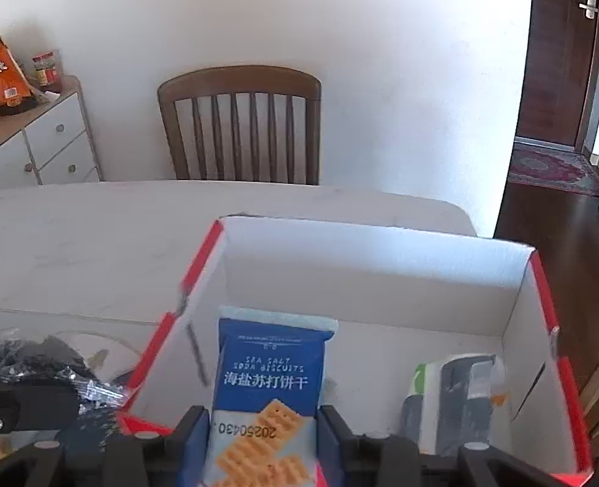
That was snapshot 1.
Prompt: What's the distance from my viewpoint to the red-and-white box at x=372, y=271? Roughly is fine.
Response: I'd estimate 37 cm.

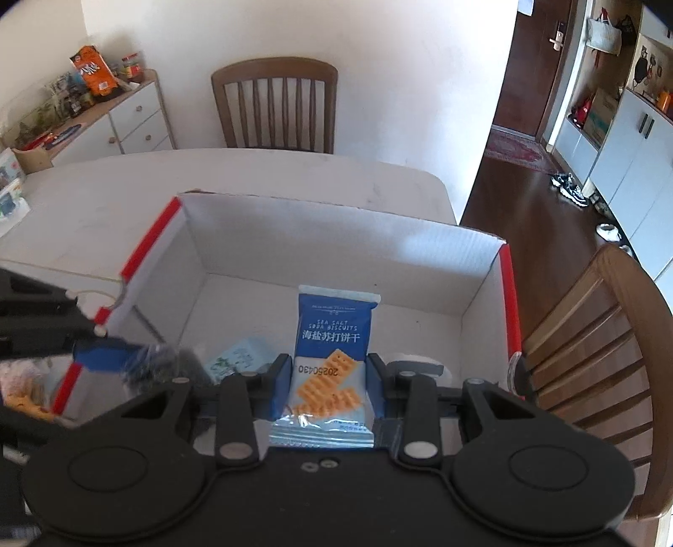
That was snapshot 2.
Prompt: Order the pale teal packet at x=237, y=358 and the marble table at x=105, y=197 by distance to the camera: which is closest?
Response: Should be the pale teal packet.

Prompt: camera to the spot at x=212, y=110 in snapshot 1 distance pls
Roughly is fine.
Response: 114 cm.

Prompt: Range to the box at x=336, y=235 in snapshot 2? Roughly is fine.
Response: Looks like 23 cm.

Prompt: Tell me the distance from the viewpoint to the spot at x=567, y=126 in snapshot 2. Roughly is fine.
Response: I'd estimate 155 cm.

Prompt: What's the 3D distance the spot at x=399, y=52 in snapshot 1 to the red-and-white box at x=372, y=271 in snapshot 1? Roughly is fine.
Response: roughly 83 cm

